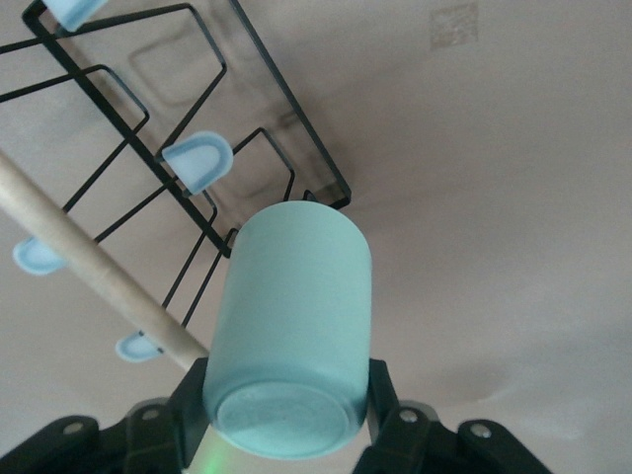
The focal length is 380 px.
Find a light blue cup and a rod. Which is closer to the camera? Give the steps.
Light blue cup: at (286, 382), depth ~ 11.4 cm
Rod: at (25, 201), depth ~ 13.5 cm
Comparison: 11.4 < 13.5
Closer to the camera: light blue cup
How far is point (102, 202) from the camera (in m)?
0.343
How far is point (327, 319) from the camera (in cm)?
12.9
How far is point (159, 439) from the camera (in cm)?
10.2
